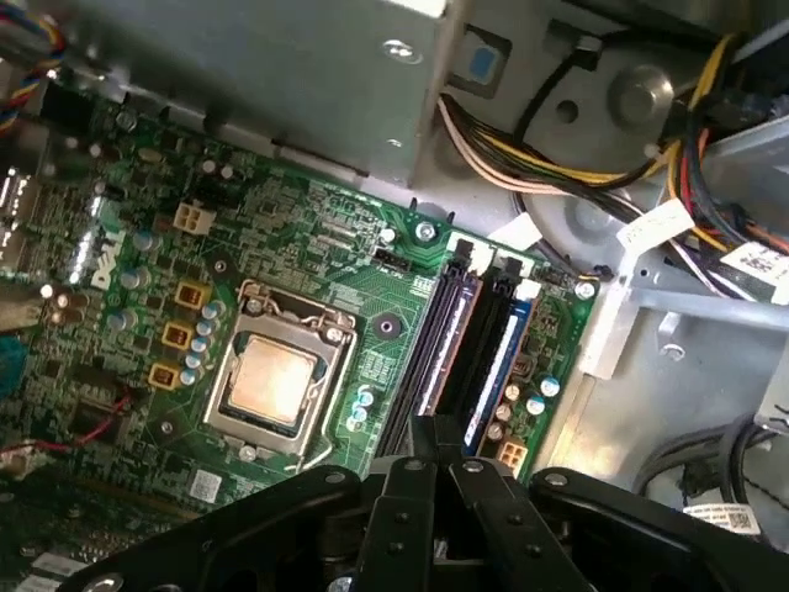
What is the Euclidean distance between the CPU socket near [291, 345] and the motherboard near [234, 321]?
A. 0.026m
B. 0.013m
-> A
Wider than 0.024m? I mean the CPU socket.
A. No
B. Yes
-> B
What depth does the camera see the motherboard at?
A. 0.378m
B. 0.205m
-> B
